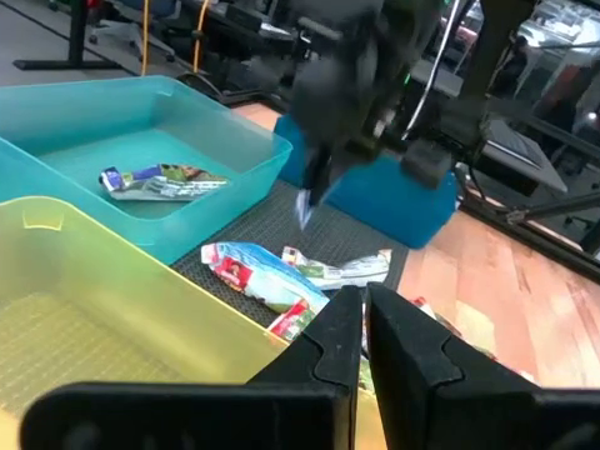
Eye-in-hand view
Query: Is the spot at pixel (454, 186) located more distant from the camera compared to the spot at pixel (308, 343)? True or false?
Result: True.
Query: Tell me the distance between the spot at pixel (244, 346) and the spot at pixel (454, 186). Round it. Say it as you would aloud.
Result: Fourteen inches.
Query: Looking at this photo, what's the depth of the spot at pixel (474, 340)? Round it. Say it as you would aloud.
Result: Sixteen inches.
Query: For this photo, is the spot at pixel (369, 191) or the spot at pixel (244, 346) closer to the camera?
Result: The spot at pixel (244, 346).
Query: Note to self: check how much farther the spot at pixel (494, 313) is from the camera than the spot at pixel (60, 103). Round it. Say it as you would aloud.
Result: Four inches.
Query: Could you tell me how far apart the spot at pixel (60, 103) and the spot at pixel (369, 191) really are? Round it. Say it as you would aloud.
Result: Thirteen inches.
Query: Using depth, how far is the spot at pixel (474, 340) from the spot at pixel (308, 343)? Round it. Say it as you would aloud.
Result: Sixteen inches.
